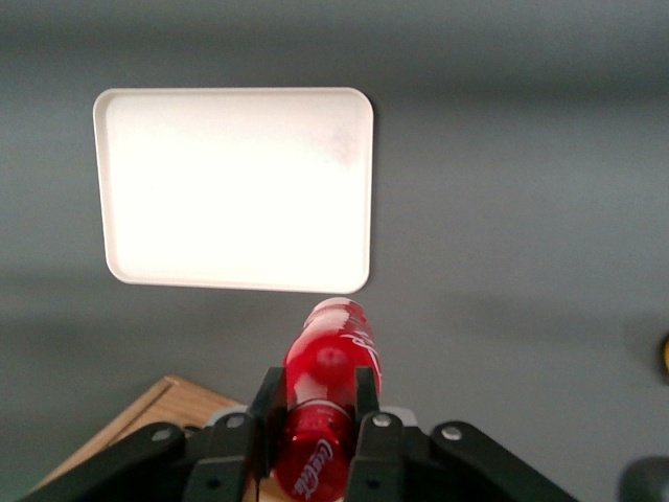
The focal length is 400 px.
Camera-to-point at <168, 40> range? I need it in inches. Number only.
20.6
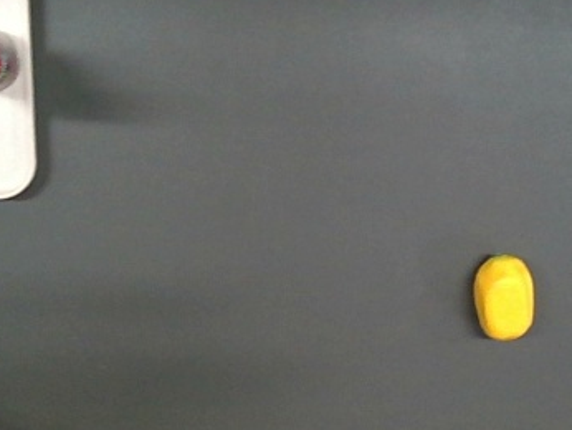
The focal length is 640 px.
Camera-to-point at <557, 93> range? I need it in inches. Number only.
21.8
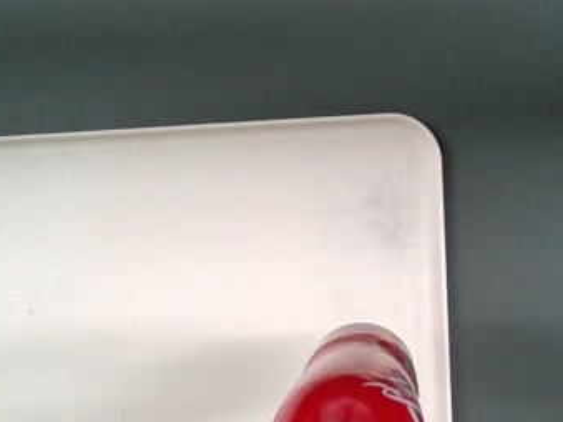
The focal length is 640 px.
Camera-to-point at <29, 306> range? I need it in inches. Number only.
19.7
